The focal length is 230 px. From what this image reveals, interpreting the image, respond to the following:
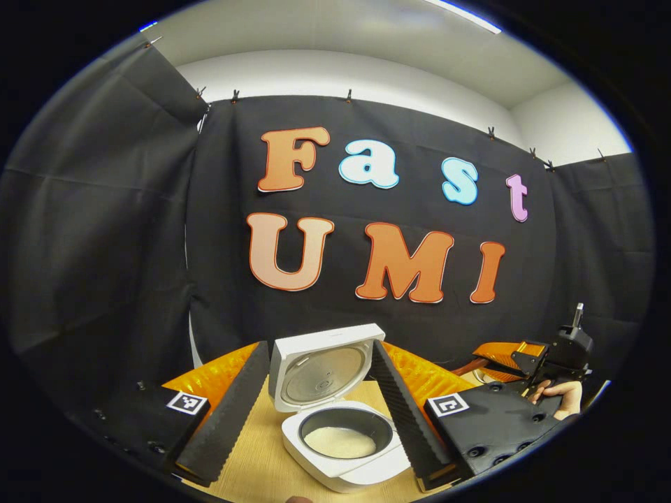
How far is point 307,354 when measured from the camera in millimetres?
309

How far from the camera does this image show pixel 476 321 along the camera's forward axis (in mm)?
815

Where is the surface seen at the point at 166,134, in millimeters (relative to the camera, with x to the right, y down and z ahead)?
(-605, -493, 525)

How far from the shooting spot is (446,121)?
820mm

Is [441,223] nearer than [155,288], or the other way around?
[155,288]

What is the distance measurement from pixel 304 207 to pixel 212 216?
362mm

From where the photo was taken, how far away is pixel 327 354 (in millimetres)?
337

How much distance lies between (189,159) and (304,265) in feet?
2.280

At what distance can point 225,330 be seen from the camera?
786mm

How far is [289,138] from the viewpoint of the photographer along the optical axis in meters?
0.769

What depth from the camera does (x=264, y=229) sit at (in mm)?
768

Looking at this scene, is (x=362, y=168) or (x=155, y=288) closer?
(x=155, y=288)

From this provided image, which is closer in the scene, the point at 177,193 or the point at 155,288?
the point at 155,288

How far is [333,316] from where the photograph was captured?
0.783m

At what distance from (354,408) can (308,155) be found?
0.914 metres

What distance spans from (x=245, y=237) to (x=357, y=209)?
0.426 meters

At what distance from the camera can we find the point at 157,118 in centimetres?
44.7

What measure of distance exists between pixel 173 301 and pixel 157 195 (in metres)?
0.440

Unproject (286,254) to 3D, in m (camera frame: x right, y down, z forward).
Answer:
(-0.174, 0.013, 0.774)

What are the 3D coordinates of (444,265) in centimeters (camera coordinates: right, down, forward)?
(43.0, 6.2, 80.2)

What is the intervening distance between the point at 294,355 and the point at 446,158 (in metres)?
0.985
